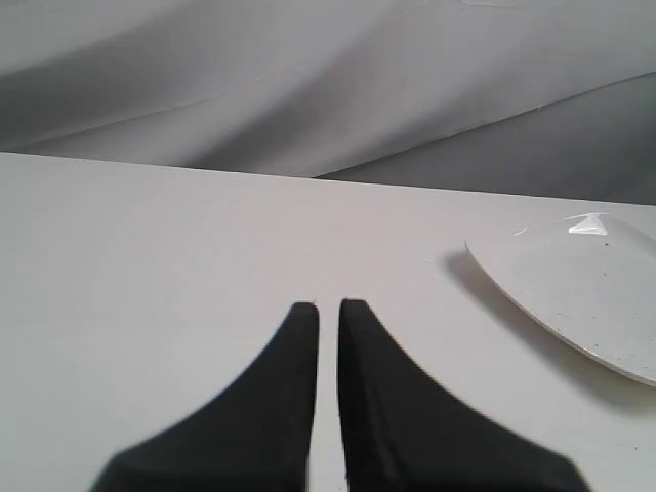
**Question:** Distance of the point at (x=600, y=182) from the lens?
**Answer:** The depth is 85.8 cm.

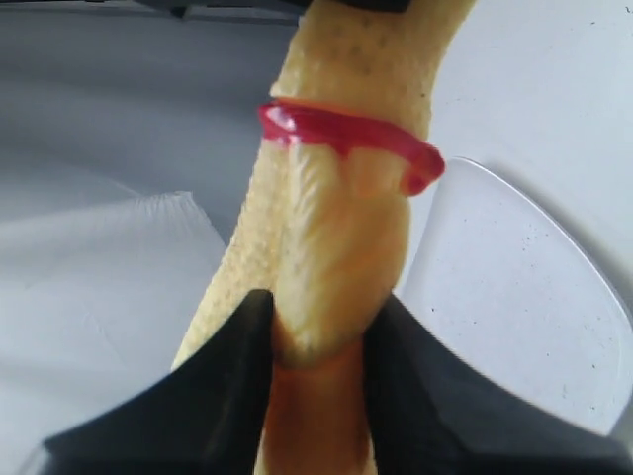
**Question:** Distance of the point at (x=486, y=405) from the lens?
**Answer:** The depth is 6.8 cm.

